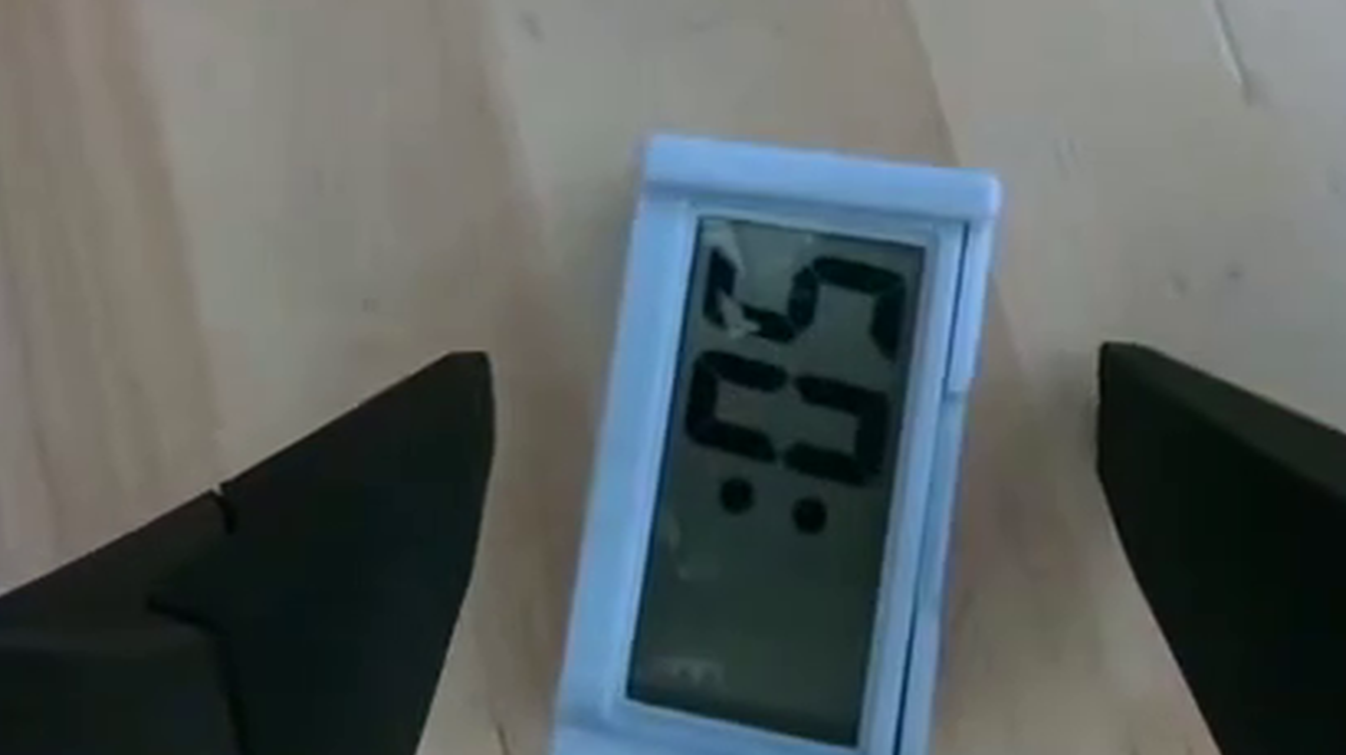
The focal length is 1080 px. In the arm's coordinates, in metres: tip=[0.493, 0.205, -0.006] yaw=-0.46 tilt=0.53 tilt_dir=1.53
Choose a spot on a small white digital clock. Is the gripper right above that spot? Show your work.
Small white digital clock: pixel (792, 477)
Spot straight below the gripper: (825, 404)
Gap right in the image: about 0.000 m
Gap up in the image: about -0.006 m
Image right, in the arm's axes = (cos(yaw), sin(yaw)) = (cos(-0.46), sin(-0.46)) = (0.896, -0.444)
Image up, in the arm's axes = (-sin(yaw), cos(yaw)) = (0.444, 0.896)
Move = gap right * image right + gap up * image up = 0.000 * (0.896, -0.444) + (-0.006) * (0.444, 0.896) = (-0.003, -0.005) m
New position = tip + move = (0.493, 0.205) + (-0.003, -0.005) = (0.490, 0.200) m
Distance to move = sqrt((-0.003)^2 + (-0.005)^2) = 0.006 m
Lined up (within 0.02 m)? 0.006 < 0.02, so yes
